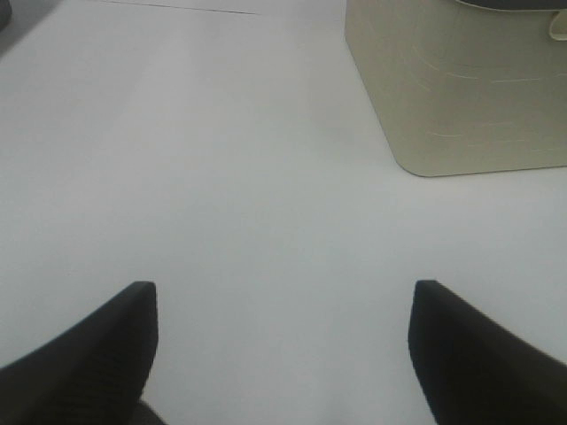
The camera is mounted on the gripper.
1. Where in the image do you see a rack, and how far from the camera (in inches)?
This image doesn't seem to have a rack in it.
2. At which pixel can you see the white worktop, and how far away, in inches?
column 266, row 177, 18.0 in
